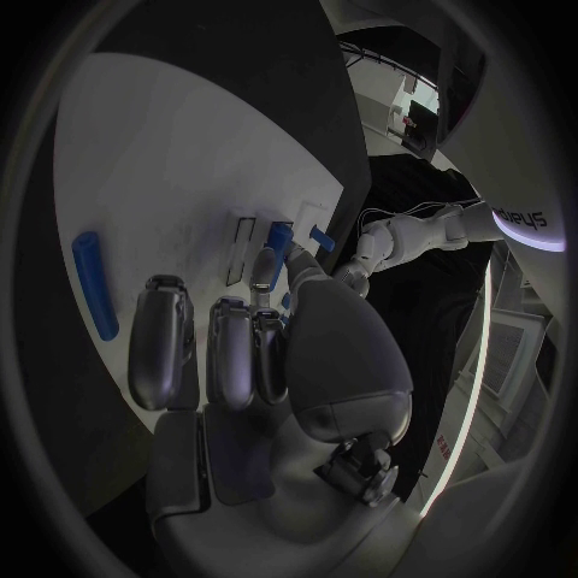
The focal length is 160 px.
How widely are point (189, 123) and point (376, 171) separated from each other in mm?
1462

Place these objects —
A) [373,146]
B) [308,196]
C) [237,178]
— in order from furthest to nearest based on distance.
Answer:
[373,146] > [308,196] > [237,178]

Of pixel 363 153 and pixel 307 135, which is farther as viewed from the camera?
pixel 363 153

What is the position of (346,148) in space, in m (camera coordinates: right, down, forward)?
(0.104, -0.191, 0.227)

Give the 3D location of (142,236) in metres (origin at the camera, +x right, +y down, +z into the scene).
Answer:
(-0.082, -0.024, 0.070)

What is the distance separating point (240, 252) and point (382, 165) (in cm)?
148.5

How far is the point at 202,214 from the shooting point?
0.327 feet

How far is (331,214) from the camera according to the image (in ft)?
1.06

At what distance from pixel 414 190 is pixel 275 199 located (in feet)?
4.60

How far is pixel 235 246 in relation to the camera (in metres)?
0.13

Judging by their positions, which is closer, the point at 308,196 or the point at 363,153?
the point at 308,196

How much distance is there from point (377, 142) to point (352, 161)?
1.38 meters

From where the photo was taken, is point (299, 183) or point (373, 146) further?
point (373, 146)

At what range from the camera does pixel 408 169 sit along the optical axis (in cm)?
97.5

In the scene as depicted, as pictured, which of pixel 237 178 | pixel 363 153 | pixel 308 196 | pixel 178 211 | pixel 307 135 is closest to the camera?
pixel 178 211

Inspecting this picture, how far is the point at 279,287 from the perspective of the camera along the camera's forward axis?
27.7 cm

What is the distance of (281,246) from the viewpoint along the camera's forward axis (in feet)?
0.49

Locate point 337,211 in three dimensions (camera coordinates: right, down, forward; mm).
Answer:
(122, -144, 351)

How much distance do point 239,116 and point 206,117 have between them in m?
0.02

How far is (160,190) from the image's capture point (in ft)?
0.22

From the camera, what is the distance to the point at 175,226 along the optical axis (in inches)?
3.39

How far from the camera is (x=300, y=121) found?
0.12 metres

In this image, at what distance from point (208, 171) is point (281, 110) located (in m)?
0.07
